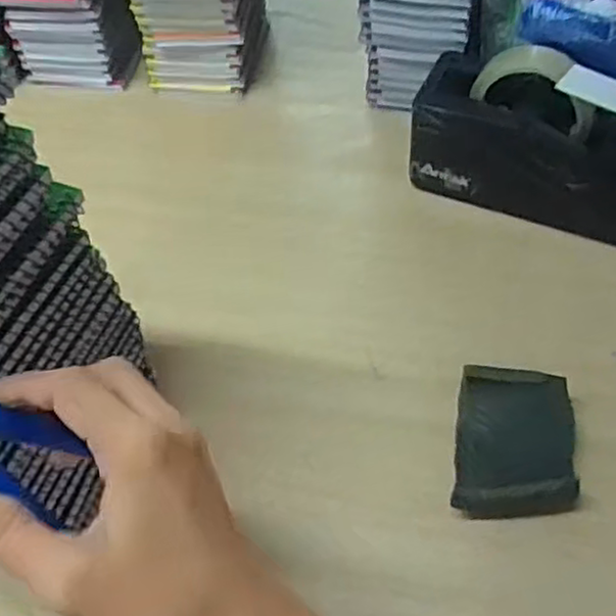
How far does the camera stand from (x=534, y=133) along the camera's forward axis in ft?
1.78

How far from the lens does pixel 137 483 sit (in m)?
0.26

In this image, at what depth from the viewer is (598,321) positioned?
19.74 inches

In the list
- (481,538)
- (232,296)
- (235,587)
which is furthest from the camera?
(232,296)

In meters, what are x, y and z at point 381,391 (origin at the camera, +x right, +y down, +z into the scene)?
(0.051, 0.057, 0.491)

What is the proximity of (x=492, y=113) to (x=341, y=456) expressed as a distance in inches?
11.11

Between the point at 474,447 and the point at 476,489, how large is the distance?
0.03 meters

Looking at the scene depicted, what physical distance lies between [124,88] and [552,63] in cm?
43.0

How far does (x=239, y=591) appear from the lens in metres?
0.27

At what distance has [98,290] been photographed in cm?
41.4

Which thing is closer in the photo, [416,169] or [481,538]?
[481,538]

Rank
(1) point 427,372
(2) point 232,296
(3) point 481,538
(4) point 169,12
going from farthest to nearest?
1. (4) point 169,12
2. (2) point 232,296
3. (1) point 427,372
4. (3) point 481,538

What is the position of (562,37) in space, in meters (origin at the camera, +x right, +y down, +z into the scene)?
(0.190, -0.203, 0.509)

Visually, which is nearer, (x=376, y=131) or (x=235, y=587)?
(x=235, y=587)

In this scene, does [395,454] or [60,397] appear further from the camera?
[395,454]

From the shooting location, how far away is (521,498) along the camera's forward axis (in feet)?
1.38

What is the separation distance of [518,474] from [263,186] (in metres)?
0.36

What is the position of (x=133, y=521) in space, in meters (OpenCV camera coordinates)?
(-0.059, 0.073, 0.257)

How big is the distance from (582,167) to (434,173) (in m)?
0.12

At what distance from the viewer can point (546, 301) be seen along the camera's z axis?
533 millimetres

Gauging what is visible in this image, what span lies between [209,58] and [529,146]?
0.32 m

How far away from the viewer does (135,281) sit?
555mm

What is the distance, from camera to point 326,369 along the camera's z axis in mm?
509
